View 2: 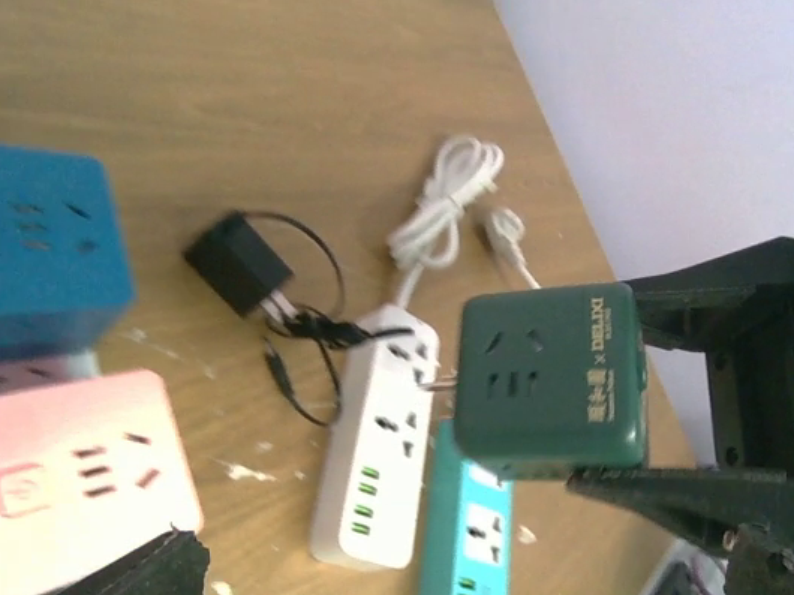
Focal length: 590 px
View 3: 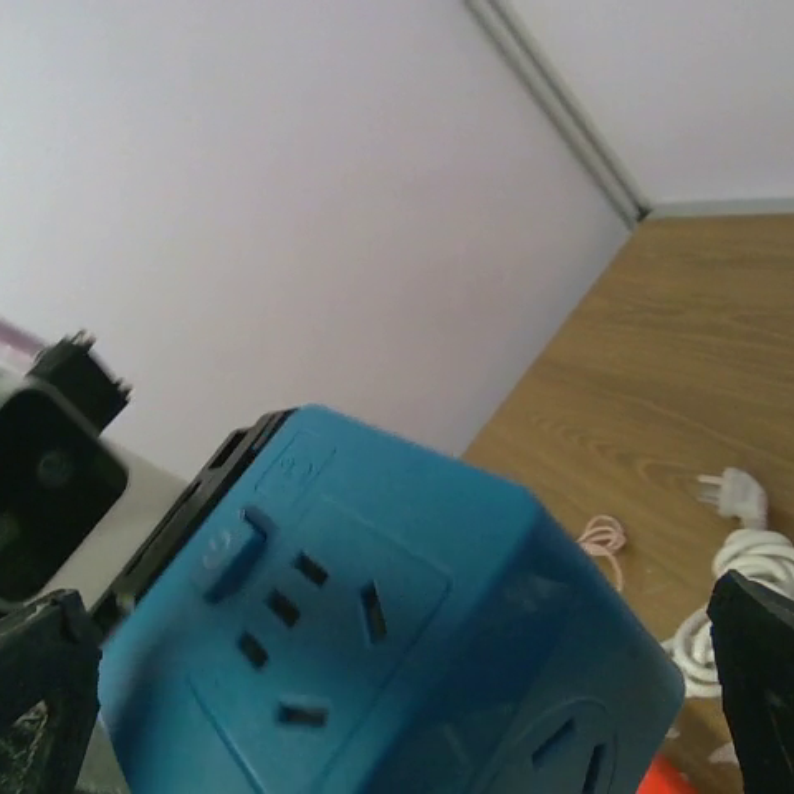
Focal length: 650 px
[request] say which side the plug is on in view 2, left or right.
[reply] Right
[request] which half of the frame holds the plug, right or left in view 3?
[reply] Right
